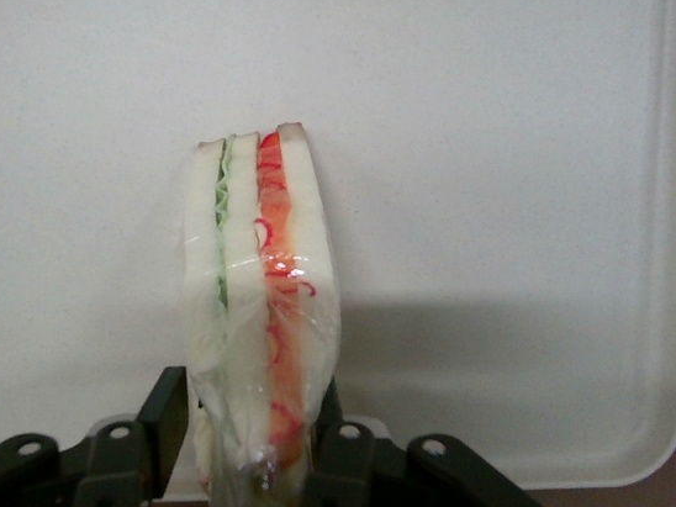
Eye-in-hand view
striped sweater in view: No.
the tray seen at (73, 121) position wrt fingertips: 3.2 inches to the left, then 3.7 inches up, then 2.4 inches forward.
sandwich (x, y): (264, 269)
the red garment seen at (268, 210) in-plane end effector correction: Not in this picture.
